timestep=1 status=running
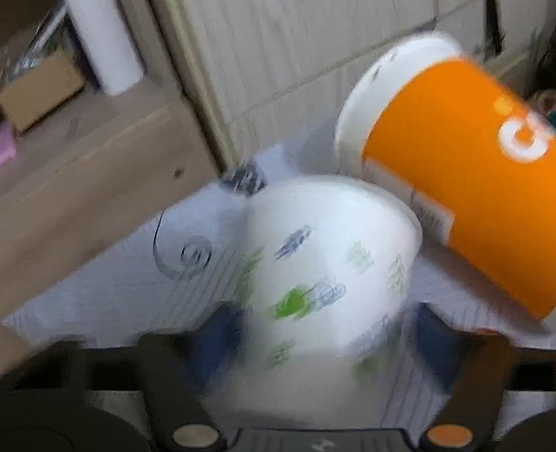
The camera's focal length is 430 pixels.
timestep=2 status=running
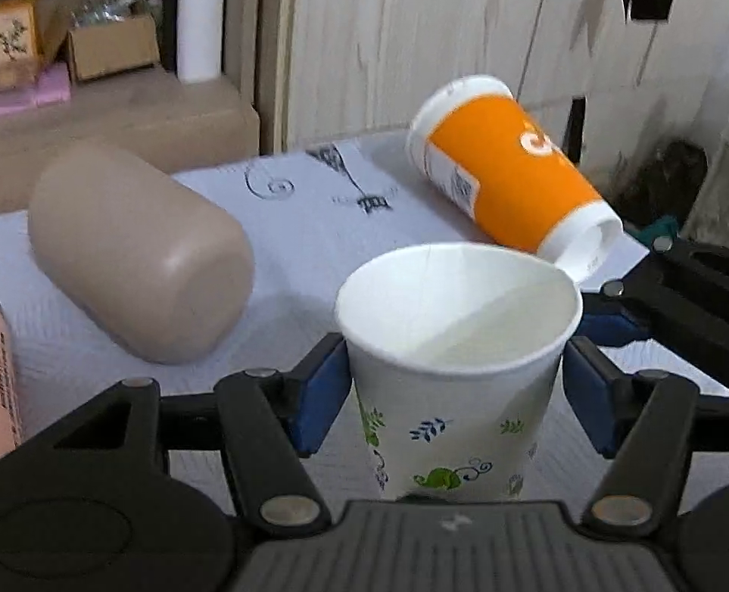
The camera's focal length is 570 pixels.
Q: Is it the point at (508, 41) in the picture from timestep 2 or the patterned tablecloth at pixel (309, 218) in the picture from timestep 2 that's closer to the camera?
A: The patterned tablecloth at pixel (309, 218) in the picture from timestep 2.
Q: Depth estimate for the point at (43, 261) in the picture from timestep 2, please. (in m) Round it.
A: About 0.26 meters.
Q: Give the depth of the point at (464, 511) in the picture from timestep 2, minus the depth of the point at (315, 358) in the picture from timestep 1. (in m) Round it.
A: -0.06 meters.
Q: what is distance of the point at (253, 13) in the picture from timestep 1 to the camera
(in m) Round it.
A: About 0.45 meters.
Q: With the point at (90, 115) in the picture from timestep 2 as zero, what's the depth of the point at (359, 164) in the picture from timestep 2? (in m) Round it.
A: About -0.18 meters.
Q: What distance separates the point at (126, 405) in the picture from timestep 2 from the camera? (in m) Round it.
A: About 0.09 meters.
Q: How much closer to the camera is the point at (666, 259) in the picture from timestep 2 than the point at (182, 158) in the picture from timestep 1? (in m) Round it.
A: 0.36 meters.
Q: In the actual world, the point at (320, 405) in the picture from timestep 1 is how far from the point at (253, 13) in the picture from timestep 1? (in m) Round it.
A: About 0.44 meters.
